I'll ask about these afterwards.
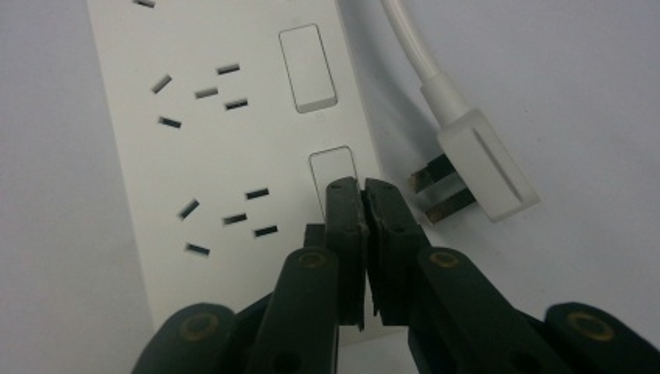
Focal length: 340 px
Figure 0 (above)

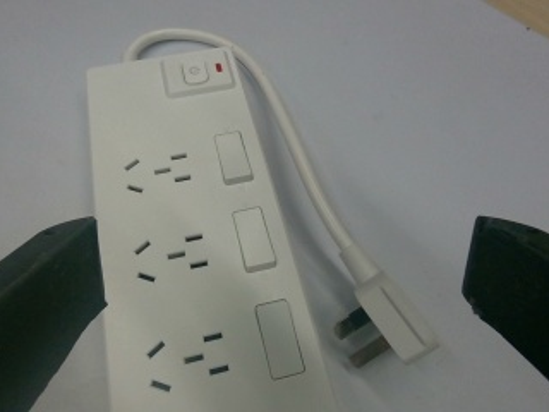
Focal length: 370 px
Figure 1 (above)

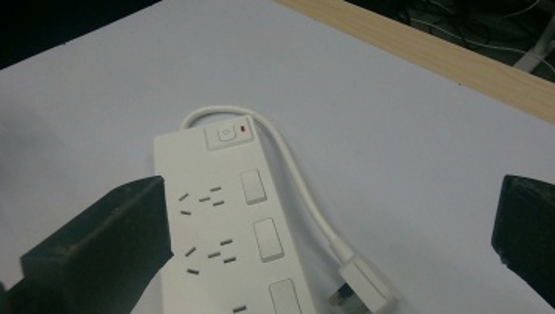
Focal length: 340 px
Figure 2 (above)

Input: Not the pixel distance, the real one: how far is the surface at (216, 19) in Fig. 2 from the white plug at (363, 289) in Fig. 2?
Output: Measured in 3D, the distance from the surface at (216, 19) in Fig. 2 to the white plug at (363, 289) in Fig. 2 is 39.3 cm.
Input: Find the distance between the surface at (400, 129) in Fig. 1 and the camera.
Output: The surface at (400, 129) in Fig. 1 appears at a camera distance of 23.3 cm.
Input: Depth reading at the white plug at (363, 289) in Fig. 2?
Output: The range from the camera to the white plug at (363, 289) in Fig. 2 is 18.6 cm.
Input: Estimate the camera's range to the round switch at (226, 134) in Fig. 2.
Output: The round switch at (226, 134) in Fig. 2 sits 28.1 cm from the camera.
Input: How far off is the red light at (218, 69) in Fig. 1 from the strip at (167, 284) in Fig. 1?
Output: The segment joining the strip at (167, 284) in Fig. 1 and the red light at (218, 69) in Fig. 1 has a length of 12.2 cm.
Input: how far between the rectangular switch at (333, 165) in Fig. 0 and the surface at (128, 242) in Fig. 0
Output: The vector from the rectangular switch at (333, 165) in Fig. 0 to the surface at (128, 242) in Fig. 0 has a length of 9.1 cm.
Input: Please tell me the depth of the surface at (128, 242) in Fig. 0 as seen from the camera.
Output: The range from the camera to the surface at (128, 242) in Fig. 0 is 13.6 cm.
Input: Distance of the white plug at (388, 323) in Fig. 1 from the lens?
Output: The z-distance from the camera to the white plug at (388, 323) in Fig. 1 is 15.2 cm.
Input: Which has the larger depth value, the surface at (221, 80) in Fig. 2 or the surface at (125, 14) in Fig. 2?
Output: Of the two, the surface at (221, 80) in Fig. 2 and the surface at (125, 14) in Fig. 2, the farther is the surface at (125, 14) in Fig. 2.
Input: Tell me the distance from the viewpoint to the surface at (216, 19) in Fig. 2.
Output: Measured from the camera, the surface at (216, 19) in Fig. 2 is 45.5 cm away.
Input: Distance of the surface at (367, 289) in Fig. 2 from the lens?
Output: By my estimate, the surface at (367, 289) in Fig. 2 is 18.5 cm from the camera.
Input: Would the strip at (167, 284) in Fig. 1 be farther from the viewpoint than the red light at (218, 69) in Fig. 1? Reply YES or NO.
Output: NO
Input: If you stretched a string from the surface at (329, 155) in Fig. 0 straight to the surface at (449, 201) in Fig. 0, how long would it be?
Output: Measured point to point, the surface at (329, 155) in Fig. 0 and the surface at (449, 201) in Fig. 0 are 4.8 cm apart.
